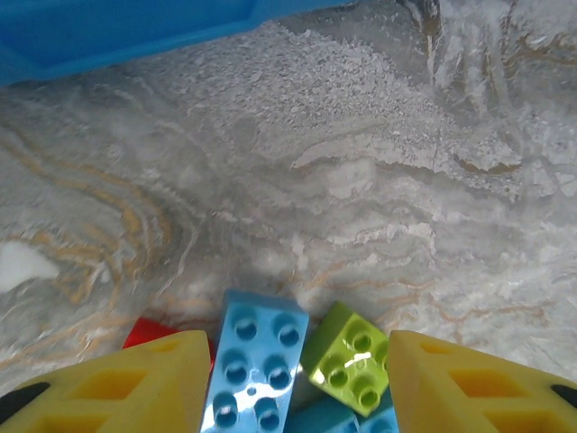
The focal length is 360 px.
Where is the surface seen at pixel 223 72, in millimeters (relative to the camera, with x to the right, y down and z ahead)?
(-28, -58, 142)

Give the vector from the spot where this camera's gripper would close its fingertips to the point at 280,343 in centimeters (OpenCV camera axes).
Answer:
(-0.6, 1.2, 3.7)

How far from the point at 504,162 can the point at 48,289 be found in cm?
21.0

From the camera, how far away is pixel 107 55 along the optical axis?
108 millimetres

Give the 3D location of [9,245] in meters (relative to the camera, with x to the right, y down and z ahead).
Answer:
(-0.103, 0.010, 0.126)

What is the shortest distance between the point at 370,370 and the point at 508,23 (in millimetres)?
178

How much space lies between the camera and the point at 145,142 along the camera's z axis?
0.446 ft

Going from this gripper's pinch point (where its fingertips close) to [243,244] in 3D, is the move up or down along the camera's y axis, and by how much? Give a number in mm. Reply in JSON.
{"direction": "up", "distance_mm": 24}

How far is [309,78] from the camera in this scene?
0.150 m

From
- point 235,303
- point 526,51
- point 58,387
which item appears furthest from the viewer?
point 526,51

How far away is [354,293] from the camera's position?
0.160m

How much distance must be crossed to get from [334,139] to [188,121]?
6.1 centimetres

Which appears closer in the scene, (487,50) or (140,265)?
(140,265)

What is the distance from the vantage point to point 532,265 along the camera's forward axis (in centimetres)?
18.4

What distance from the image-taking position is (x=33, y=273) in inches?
5.07

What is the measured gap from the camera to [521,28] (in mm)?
175

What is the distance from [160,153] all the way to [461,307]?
0.512 feet

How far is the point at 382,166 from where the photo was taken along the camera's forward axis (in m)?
0.160

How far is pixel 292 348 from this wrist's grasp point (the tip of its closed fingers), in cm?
4.3

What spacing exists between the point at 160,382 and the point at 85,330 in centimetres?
9.0

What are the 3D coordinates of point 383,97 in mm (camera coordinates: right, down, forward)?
(41, -54, 159)

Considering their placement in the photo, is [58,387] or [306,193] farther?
[306,193]

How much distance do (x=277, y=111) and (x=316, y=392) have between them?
123mm

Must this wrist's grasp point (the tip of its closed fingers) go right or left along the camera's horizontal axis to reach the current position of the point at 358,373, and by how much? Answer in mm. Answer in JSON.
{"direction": "right", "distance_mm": 25}

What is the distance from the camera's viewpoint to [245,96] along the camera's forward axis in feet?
0.474

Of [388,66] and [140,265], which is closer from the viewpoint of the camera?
[140,265]

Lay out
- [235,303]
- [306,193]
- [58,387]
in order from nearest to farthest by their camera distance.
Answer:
[58,387]
[235,303]
[306,193]
